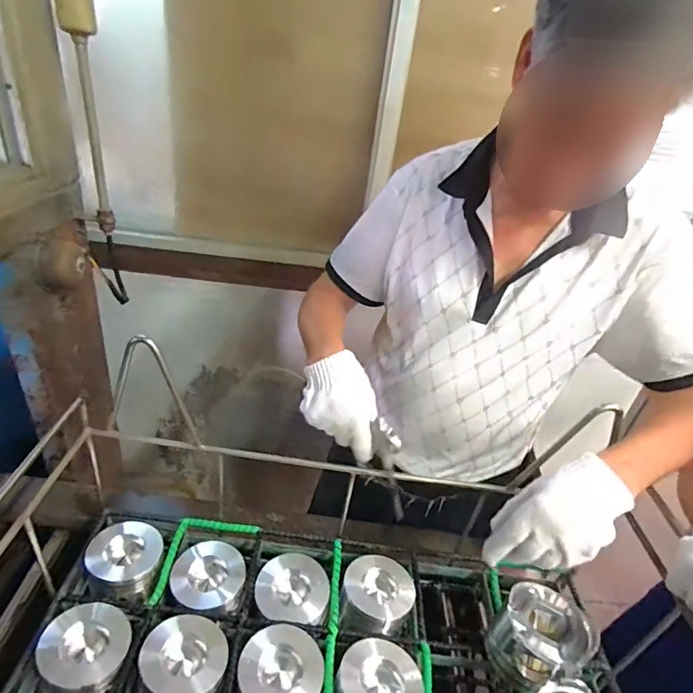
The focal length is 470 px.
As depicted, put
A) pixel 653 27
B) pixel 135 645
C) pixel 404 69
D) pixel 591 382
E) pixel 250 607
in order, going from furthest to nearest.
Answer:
pixel 591 382 > pixel 404 69 > pixel 250 607 > pixel 135 645 > pixel 653 27

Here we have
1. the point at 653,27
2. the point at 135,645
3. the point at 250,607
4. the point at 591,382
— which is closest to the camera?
the point at 653,27

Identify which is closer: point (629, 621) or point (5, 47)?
point (5, 47)

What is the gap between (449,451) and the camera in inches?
29.99

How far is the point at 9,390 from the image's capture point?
2.542 ft

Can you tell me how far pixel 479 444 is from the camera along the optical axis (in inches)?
29.40

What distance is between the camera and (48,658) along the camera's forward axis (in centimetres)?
54.3

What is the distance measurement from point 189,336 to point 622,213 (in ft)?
3.04

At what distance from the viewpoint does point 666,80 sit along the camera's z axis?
0.47 metres

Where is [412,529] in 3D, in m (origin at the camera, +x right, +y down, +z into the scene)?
(0.118, 0.333, 0.831)

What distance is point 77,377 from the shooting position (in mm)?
844

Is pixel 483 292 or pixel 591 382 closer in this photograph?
pixel 483 292

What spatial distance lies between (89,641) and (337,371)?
492mm

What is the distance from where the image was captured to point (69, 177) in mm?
764

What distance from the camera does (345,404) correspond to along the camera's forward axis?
645mm

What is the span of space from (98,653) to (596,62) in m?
0.87

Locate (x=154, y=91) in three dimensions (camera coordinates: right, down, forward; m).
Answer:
(-0.446, -0.579, 1.122)

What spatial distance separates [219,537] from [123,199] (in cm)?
81.8

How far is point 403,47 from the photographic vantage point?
0.94 meters

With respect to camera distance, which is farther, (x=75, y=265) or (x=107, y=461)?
(x=107, y=461)

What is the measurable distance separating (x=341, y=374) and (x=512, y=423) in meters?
0.29

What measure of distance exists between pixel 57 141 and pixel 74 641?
0.72m

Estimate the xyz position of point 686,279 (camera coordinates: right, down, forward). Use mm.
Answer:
(447, -84, 668)
